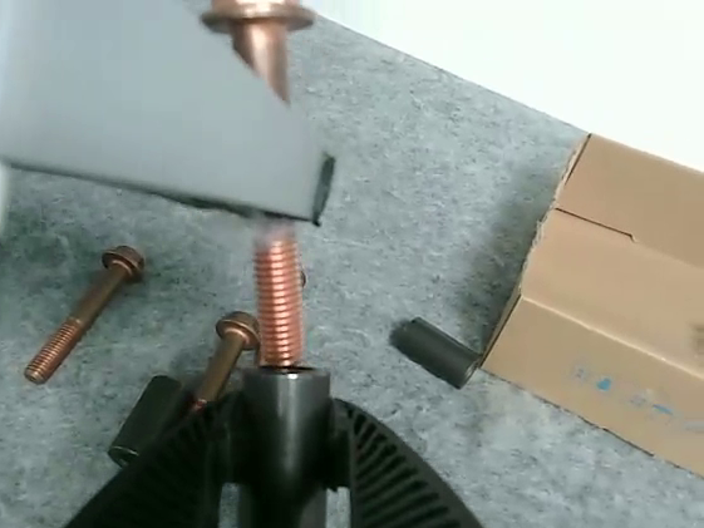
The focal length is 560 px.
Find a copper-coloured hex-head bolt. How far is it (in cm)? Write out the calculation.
Location: (122, 262)
Edges: (24, 372), (136, 250)
Size in the image = sqrt((136 - 24)**2 + (372 - 250)**2) = 166 px
Physical size ~ 7.4 cm
Distance from the camera = focal length * physical size / size in the image = 560 * 7.4 / 166 = 25.0 cm
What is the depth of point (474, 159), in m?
0.382
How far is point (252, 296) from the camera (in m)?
0.275
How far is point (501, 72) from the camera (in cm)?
44.2
